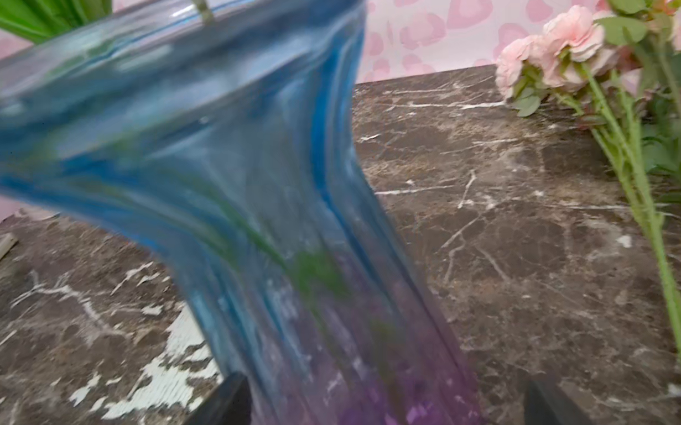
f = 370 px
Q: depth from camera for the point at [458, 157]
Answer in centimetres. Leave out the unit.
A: 38.5
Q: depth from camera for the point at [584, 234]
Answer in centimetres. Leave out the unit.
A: 26.7
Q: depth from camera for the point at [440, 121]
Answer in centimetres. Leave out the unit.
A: 44.9
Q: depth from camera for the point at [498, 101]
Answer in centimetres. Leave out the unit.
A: 44.2
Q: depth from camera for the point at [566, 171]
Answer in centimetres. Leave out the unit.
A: 32.0
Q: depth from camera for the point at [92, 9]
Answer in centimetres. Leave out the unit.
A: 31.1
